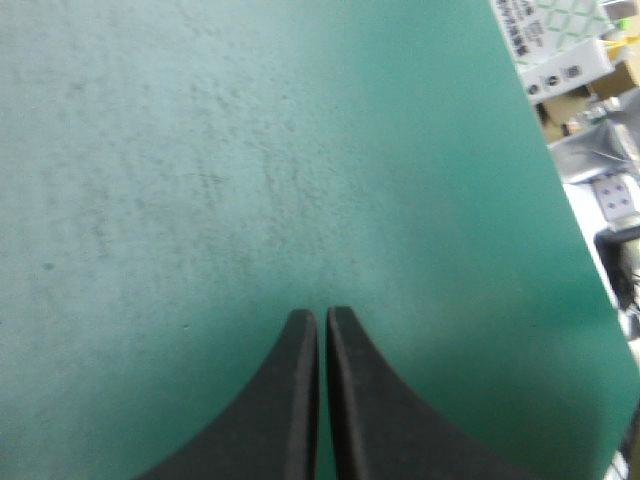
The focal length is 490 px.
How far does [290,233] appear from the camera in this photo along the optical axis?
33.4 cm

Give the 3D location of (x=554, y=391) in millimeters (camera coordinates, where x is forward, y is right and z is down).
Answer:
(520, 248, 184)

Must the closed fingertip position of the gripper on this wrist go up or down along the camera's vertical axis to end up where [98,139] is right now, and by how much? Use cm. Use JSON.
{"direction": "up", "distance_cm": 7.2}

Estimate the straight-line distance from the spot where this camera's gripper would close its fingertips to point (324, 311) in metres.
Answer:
0.21

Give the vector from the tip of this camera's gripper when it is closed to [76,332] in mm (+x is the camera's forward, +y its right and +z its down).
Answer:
(100, -107, 20)

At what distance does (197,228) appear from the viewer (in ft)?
0.93

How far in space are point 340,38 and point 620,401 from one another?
1.875 ft

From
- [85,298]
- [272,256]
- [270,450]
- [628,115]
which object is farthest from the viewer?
[628,115]

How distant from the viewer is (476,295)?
0.48 meters

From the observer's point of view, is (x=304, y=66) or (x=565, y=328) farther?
(x=565, y=328)

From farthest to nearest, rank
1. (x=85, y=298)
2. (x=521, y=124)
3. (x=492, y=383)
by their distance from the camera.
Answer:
(x=521, y=124) > (x=492, y=383) > (x=85, y=298)

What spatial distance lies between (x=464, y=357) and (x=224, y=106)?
0.29 metres

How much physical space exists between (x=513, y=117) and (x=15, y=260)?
0.72 m

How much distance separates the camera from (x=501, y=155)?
0.67 metres

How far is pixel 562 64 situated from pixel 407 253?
112.3 cm

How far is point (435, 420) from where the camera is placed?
0.234 ft

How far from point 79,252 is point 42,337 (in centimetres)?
4.1

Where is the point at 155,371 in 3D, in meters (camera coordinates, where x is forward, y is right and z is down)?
(0.237, -0.076, 0.075)

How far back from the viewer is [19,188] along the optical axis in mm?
227

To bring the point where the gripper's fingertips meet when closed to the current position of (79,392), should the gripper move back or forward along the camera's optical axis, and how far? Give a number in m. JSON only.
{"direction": "forward", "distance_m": 0.092}

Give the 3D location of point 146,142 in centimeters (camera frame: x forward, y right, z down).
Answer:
(28.2, -9.6, -4.1)

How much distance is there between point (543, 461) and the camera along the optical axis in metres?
0.45

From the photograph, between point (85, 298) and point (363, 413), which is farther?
point (85, 298)

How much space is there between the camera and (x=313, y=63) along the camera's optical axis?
430 mm

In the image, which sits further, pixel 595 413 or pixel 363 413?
pixel 595 413

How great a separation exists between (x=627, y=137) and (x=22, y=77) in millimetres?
1787

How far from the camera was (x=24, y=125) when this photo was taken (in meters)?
0.24
